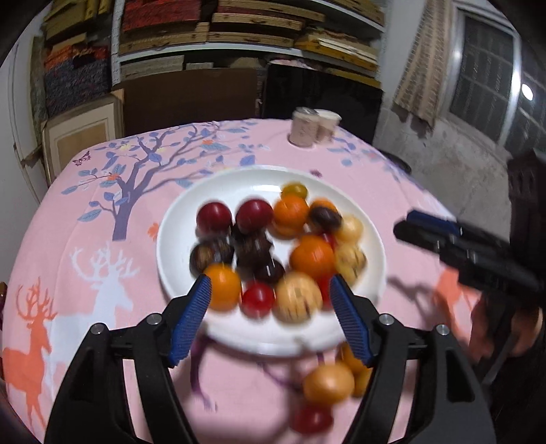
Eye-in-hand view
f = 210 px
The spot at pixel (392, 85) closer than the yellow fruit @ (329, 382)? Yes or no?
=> No.
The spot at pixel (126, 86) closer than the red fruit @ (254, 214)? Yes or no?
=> No.
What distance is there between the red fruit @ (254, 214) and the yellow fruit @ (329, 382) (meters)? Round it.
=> 0.16
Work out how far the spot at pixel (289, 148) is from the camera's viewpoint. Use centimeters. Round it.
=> 47
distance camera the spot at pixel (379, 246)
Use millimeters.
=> 227
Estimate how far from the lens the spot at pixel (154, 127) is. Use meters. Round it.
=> 1.01
